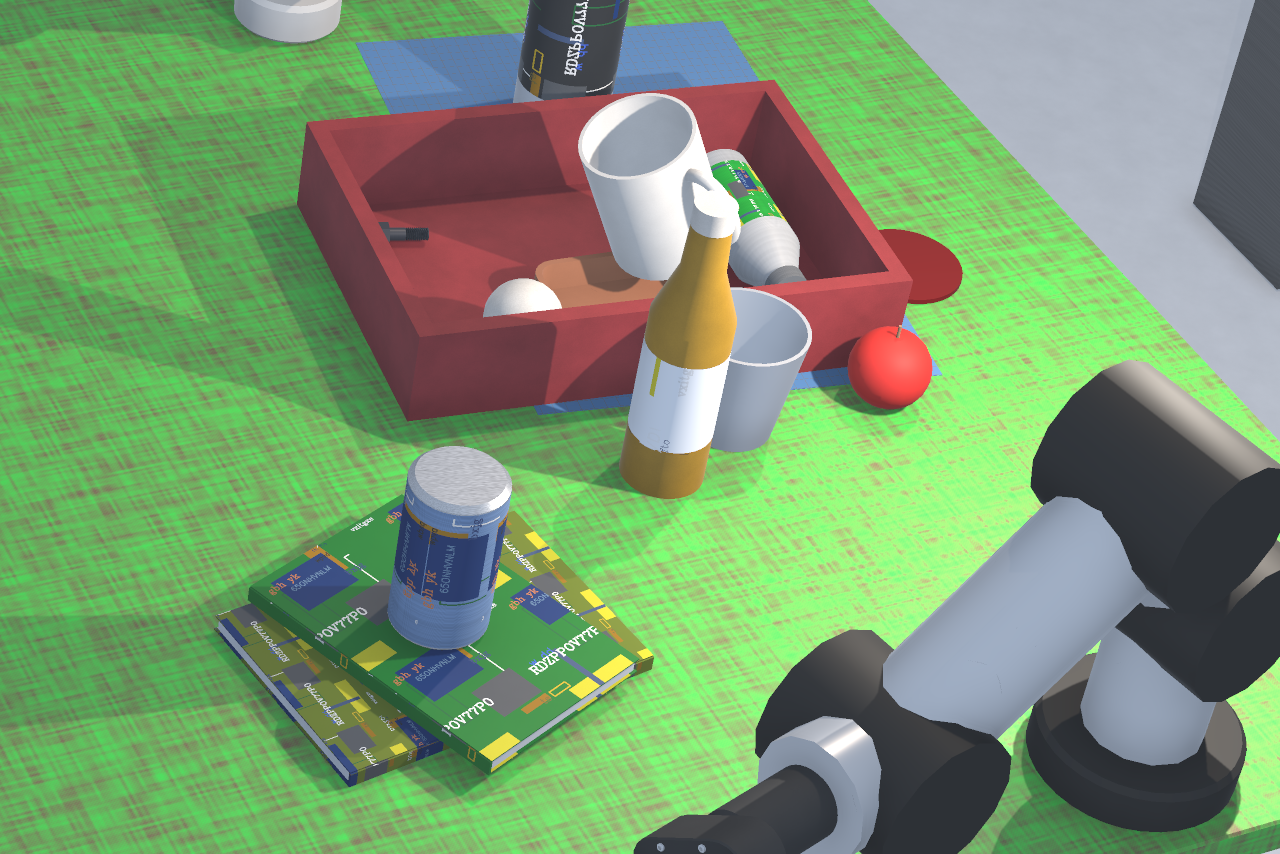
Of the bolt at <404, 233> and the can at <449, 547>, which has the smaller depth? the can
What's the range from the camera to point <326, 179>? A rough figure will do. approx. 265 centimeters
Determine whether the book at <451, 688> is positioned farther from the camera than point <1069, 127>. no
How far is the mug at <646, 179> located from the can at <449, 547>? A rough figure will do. approx. 42 centimeters
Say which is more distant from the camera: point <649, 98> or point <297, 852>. point <649, 98>
